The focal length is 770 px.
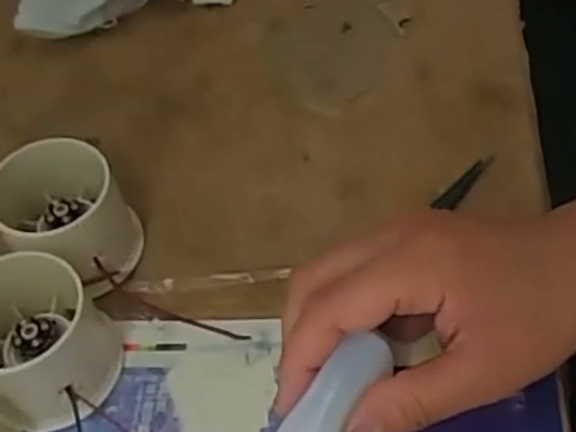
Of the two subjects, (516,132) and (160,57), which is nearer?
(516,132)

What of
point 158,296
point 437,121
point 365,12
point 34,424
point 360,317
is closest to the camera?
point 360,317

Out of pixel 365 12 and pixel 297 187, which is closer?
pixel 297 187

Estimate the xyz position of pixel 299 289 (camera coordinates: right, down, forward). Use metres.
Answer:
(0.004, 0.027, 0.281)

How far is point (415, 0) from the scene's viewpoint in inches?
16.95

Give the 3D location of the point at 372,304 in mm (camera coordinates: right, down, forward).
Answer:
(29, 30, 261)

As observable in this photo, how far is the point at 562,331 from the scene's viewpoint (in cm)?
27.1

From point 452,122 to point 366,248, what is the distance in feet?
0.442

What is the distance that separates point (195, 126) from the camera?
0.398m

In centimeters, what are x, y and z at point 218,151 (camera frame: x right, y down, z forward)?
(-3.4, -3.2, 38.6)

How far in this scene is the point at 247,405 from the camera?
318 millimetres

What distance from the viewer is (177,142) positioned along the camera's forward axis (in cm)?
39.3

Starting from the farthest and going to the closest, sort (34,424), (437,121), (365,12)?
(365,12)
(437,121)
(34,424)

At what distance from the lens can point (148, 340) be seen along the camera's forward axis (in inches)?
13.35

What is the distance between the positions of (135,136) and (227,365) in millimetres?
134

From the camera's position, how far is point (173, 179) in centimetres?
37.8

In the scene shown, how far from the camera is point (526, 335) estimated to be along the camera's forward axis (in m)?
0.266

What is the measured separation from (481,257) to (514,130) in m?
0.139

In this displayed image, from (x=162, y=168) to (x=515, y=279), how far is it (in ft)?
0.619

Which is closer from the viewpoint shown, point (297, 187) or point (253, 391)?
point (253, 391)

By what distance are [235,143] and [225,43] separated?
7.7 centimetres

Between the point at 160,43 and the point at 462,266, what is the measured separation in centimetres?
25.5

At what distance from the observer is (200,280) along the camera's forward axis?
1.150 ft
